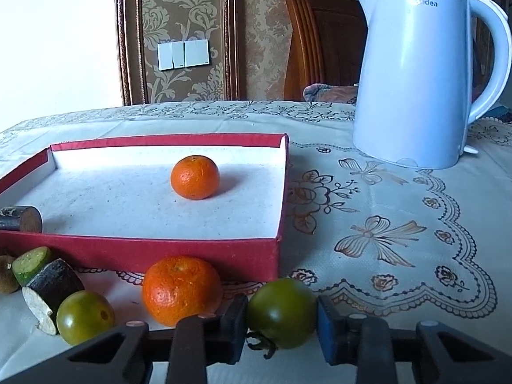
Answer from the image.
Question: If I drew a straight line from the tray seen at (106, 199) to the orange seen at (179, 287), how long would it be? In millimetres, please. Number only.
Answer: 185

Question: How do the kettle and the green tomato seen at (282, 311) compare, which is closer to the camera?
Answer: green tomato

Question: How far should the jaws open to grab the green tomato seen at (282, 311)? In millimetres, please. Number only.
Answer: 28

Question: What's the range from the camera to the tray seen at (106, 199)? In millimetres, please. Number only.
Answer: 291

